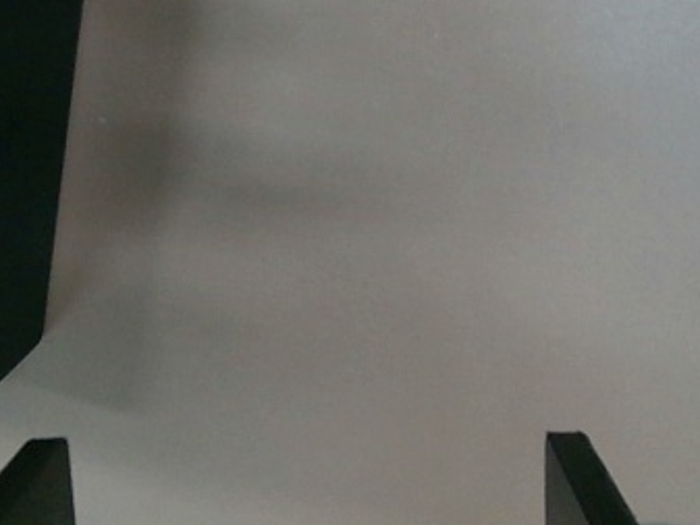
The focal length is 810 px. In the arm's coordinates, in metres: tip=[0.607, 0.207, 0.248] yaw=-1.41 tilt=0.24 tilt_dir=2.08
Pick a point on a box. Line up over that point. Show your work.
Box: at (5, 175)
Going straight down, the gripper lands at: (446, 179)
Gap right in the picture ~ -0.203 m
Gap up in the picture ~ 0.009 m
Picture right, in the arm's axes = (cos(yaw), sin(yaw)) = (cos(-1.41), sin(-1.41)) = (0.160, -0.987)
Picture up, in the arm's axes = (-sin(yaw), cos(yaw)) = (0.987, 0.160)
Move = gap right * picture right + gap up * picture up = -0.203 * (0.160, -0.987) + 0.009 * (0.987, 0.160) = (-0.024, 0.202) m
New position = tip + move = (0.607, 0.207) + (-0.024, 0.202) = (0.583, 0.409) m
Length of the move = sqrt((-0.024)**2 + 0.202**2) = 0.203 m
Already lined up (within 0.02 m)? 0.203 >= 0.02, so no
